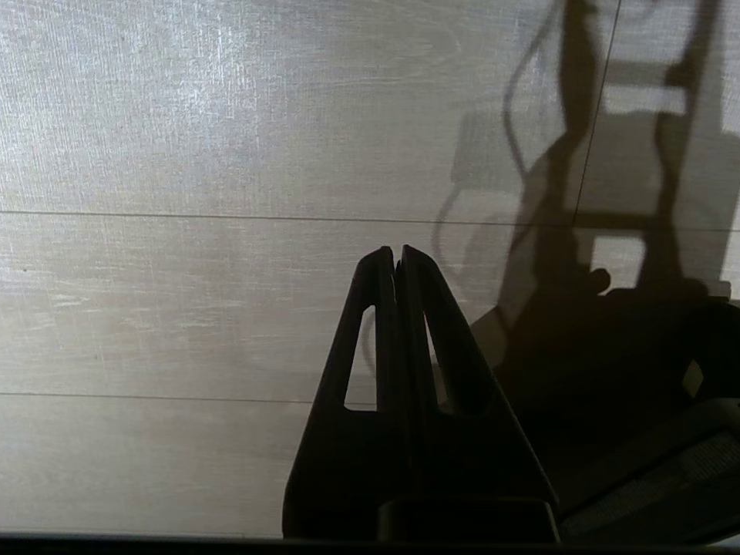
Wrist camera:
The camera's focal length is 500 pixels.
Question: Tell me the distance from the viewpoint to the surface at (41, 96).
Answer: 39.2 cm

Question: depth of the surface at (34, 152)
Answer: 40.9 cm

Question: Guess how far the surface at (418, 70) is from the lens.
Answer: 39.2 cm

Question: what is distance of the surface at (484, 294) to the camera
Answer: 46.9 cm

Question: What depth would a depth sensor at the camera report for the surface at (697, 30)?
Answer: 38.5 cm

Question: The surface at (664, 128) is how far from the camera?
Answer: 41.3 cm

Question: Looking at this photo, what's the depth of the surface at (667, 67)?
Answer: 39.5 cm

